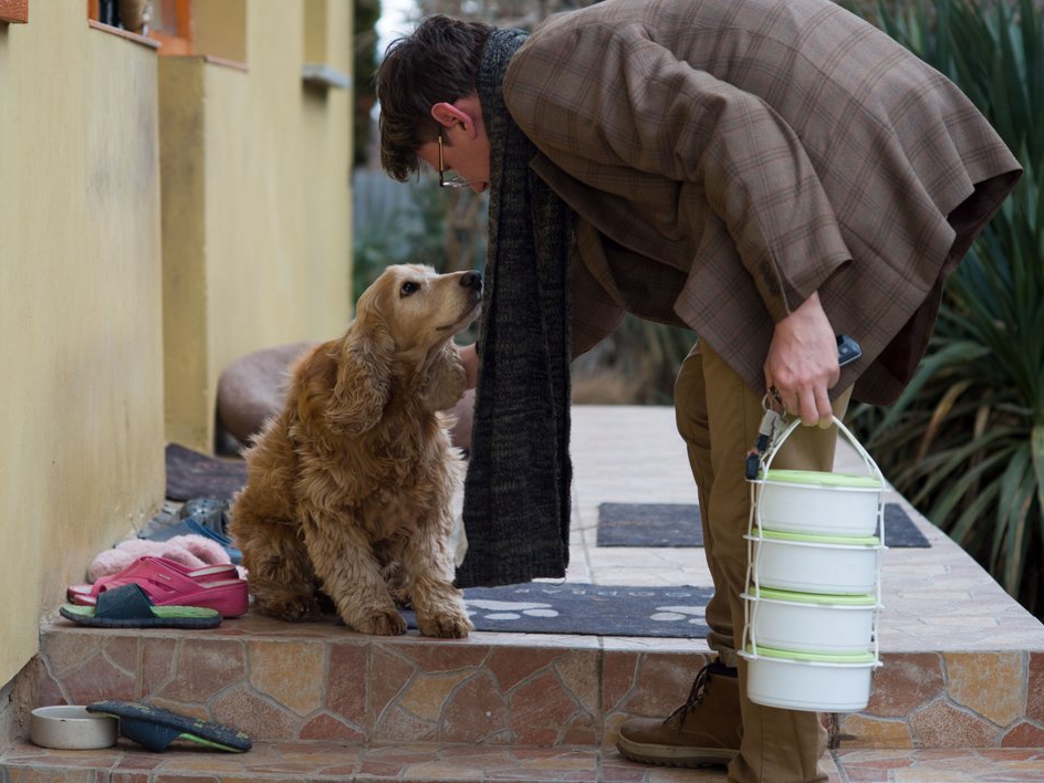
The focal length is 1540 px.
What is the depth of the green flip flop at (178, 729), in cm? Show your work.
Edges: (87, 710), (252, 744)
True span ≈ 38.2 cm
Span in the image = sqrt((252 - 87)^2 + (744 - 710)^2) = 168 px
Depth = focal length * true span / span in the image = 1540 * 38.2 / 168 = 350.2 cm
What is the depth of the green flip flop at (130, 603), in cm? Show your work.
Edges: (59, 612), (220, 614)
True span ≈ 39.3 cm
Span in the image = sqrt((220 - 59)^2 + (614 - 612)^2) = 161 px
Depth = focal length * true span / span in the image = 1540 * 39.3 / 161 = 375.9 cm
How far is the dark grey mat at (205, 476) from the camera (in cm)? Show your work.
Edges: (165, 473), (246, 473)
True span ≈ 29.7 cm
Span in the image = 246 - 165 = 81 px
Depth = focal length * true span / span in the image = 1540 * 29.7 / 81 = 564.7 cm
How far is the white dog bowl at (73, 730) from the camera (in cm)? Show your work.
Edges: (29, 727), (118, 727)
True span ≈ 20.3 cm
Span in the image = 118 - 29 = 89 px
Depth = focal length * true span / span in the image = 1540 * 20.3 / 89 = 351.3 cm
